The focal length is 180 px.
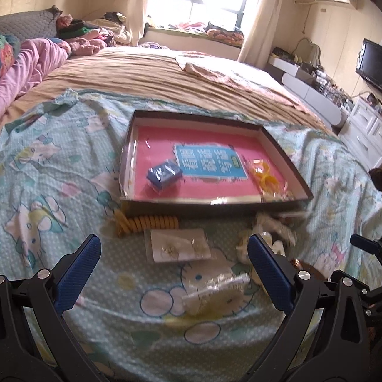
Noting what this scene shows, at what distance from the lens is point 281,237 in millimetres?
220

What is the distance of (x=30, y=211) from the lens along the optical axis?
0.167 m

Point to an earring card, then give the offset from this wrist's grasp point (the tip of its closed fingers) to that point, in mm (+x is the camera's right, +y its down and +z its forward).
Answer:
(179, 248), offset (2, 29, 56)

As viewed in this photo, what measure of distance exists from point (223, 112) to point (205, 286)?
44.5 cm

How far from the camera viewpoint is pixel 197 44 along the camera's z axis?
80.87 inches

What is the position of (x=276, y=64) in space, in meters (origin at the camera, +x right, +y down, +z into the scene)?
(1.297, -1.799, 1.940)

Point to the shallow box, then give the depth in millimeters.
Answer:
(288, 160), 329 millimeters

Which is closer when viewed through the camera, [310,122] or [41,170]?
[41,170]

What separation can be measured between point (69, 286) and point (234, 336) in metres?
0.171

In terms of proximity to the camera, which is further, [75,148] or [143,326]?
[75,148]

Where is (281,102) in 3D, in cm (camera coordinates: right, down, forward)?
(45.8, -43.0, 74.2)

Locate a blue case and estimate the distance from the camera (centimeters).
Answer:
[162, 174], 23.6 centimeters

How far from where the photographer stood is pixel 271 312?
16.4cm

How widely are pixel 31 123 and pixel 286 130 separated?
0.728 m

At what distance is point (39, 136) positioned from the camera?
26.9cm

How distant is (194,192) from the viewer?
0.260 meters

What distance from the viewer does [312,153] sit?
1.422ft

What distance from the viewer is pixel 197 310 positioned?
153mm

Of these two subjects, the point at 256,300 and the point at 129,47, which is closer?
the point at 256,300

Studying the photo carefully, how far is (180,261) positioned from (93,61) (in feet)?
3.777
